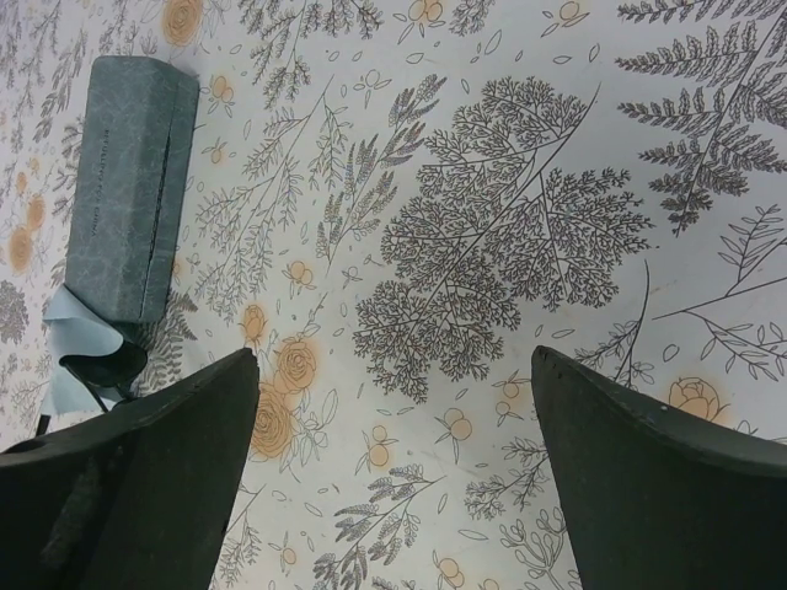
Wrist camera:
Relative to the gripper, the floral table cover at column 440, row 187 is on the right.
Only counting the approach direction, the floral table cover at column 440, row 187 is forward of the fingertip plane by 4.0 inches.
